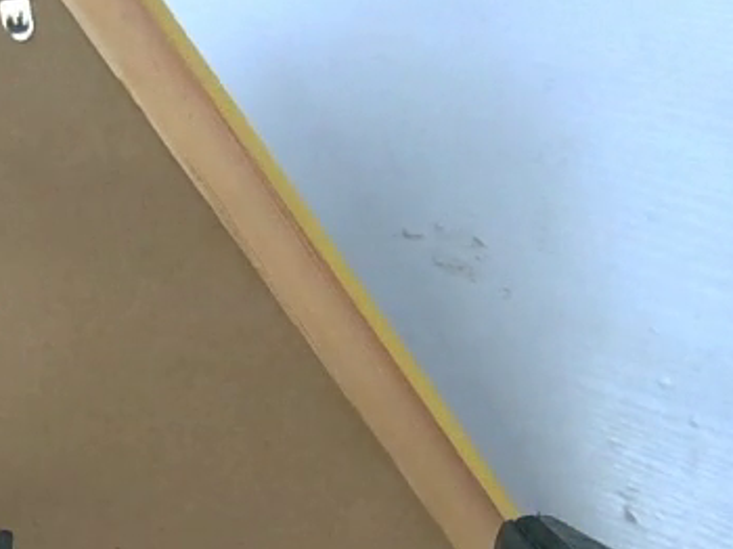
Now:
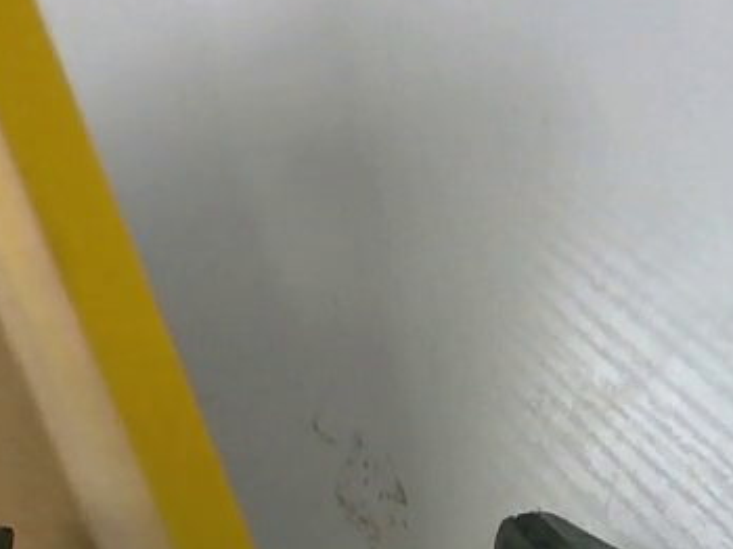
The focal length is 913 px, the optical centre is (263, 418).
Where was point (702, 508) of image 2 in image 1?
[673, 162]
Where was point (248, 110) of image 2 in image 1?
[301, 81]
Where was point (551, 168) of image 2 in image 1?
[517, 39]
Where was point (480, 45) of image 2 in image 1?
out of view
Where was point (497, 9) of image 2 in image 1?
out of view
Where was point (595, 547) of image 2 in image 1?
on the gripper
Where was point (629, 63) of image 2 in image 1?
out of view
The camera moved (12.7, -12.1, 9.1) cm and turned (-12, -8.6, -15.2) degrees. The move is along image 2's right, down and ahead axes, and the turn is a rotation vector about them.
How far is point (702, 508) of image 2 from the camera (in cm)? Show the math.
Same point in image 1: (673, 162)
Lens distortion: small
With the camera's turn undone = (673, 162) rotated by (12, 8.6, 15.2) degrees = (983, 68)
Shift in y = 68 - 508 = -440 px
Pixels from centre = 68 - 418 = -350 px
Depth = (focal length * move down - pixels from centre * move ahead) / shift = (913 * (-12.1) - (-350) * 9.1) / (-440) = (-11047.3 - (-3185)) / (-440) = -7862.3 / (-440) = 17.9 cm
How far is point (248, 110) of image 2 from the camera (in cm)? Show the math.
Same point in image 1: (301, 81)
Lens distortion: small
With the camera's turn undone = (301, 81) rotated by (12, 8.6, 15.2) degrees = (578, -124)
Shift in x = 578 - 248 = 330 px
Pixels from centre = 578 - 263 = 315 px
Depth = (focal length * move right - pixels from centre * move ahead) / shift = (913 * 12.7 - 315 * 9.1) / 330 = (11595.1 - 2866.5) / 330 = 8728.6 / 330 = 26.5 cm
